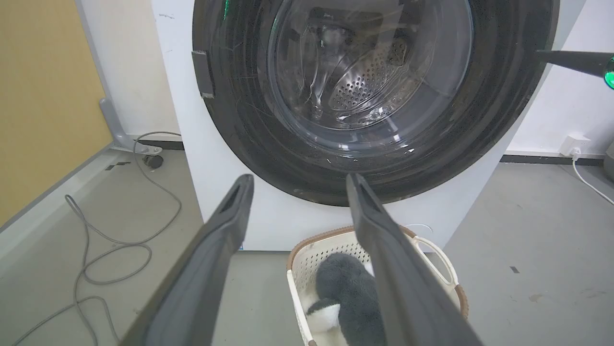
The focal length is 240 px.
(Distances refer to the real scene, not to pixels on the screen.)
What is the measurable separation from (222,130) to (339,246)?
35.6 cm

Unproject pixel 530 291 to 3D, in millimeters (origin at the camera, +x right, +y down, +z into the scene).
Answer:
(587, 324, 579)

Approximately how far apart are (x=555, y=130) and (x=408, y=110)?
3.674 ft

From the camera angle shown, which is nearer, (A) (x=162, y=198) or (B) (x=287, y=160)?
(B) (x=287, y=160)

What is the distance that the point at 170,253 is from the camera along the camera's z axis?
62.3 cm

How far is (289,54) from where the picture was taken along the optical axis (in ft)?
1.223

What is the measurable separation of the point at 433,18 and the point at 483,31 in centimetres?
7.1

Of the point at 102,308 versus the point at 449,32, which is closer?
the point at 449,32

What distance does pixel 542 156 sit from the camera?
1080 millimetres

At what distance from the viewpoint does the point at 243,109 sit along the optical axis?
363mm

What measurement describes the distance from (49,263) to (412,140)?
93.1 cm

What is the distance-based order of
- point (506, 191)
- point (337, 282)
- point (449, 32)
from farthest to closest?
point (506, 191), point (337, 282), point (449, 32)

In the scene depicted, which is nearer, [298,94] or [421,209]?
[298,94]

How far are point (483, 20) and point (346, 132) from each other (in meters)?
0.262

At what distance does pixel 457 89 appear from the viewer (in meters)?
0.378

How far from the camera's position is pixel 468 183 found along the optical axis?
0.489 m

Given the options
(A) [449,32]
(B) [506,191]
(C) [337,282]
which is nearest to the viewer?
(A) [449,32]

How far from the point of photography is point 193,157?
17.12 inches

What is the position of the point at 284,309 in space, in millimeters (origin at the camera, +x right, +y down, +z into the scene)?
(-49, 319, 522)

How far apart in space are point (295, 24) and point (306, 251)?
1.373 feet

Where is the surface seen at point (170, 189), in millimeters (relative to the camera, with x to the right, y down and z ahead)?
(-487, 79, 833)

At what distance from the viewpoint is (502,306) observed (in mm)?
547

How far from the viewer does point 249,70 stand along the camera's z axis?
0.348 m
